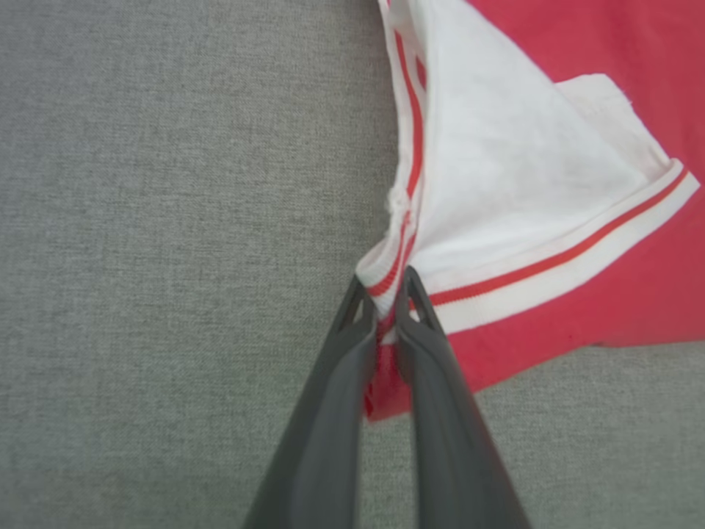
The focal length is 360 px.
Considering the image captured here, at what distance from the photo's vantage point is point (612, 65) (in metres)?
0.164

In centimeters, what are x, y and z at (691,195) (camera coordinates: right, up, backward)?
(15.8, 3.2, -15.3)

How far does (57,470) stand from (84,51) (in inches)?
6.32

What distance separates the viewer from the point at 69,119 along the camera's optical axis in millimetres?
141

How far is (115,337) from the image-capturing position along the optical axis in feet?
0.421

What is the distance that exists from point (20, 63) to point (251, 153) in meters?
0.105

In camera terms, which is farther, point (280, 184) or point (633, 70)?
point (633, 70)

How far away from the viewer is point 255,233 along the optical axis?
0.450ft

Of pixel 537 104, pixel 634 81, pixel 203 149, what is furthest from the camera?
pixel 634 81

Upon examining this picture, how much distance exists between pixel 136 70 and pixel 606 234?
207 mm

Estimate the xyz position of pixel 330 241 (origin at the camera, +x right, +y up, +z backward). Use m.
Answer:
(-0.008, 0.009, -0.138)

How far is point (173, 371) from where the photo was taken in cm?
12.8

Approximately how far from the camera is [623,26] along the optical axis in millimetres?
171

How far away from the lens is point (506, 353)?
0.133m

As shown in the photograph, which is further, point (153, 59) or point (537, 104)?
point (153, 59)

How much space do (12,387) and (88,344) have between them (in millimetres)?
28

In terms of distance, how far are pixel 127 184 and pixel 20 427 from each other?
9.0 centimetres

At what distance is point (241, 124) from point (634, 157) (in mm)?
171

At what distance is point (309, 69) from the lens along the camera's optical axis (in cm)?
15.2

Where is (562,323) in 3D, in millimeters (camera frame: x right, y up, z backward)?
(84, -24, -138)

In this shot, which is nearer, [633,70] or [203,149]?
[203,149]

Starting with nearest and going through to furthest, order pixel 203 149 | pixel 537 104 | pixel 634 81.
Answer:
pixel 537 104
pixel 203 149
pixel 634 81

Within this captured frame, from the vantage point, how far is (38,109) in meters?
0.141
